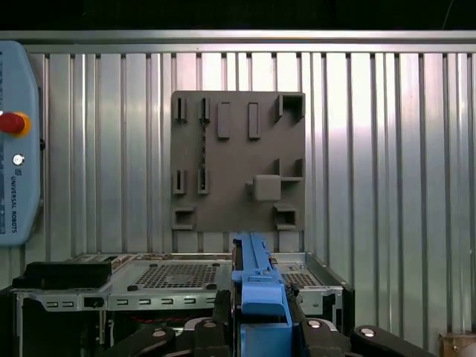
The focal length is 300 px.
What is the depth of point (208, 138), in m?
0.449
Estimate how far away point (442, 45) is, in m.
0.469
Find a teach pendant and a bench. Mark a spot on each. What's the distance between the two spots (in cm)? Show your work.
Teach pendant: at (13, 149), depth: about 41.3 cm
Bench: at (387, 149), depth: about 46.9 cm
Gap in the image plane: about 55.7 cm
Depth gap = 46.9 - 41.3 = 5.6 cm
Total distance = sqrt(gap in the image plane^2 + depth gap^2) = sqrt(55.7^2 + 5.6^2) = 56.0 cm
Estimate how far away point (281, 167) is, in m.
0.433
